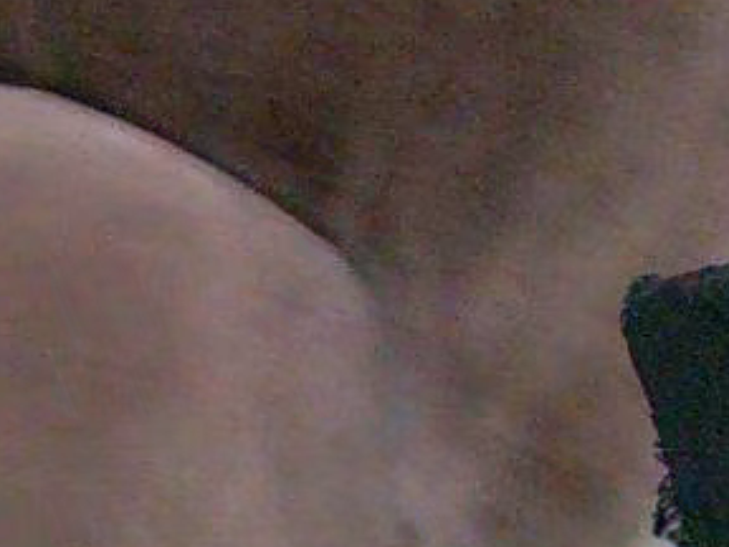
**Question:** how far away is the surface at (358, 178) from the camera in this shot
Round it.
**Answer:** Estimated at 28 inches.

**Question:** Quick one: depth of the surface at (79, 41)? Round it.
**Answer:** Somewhere near 31 inches.

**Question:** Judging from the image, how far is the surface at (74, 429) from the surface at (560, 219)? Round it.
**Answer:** Looks like 11 inches.

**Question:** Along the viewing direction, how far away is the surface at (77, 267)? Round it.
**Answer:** Estimated at 26 inches.

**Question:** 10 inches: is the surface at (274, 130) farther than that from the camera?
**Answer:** yep

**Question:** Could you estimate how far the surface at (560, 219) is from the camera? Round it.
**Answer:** The depth is 20 inches.

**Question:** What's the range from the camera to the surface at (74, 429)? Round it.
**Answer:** 22 inches.

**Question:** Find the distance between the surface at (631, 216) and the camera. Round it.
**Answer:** Depth: 19 inches.

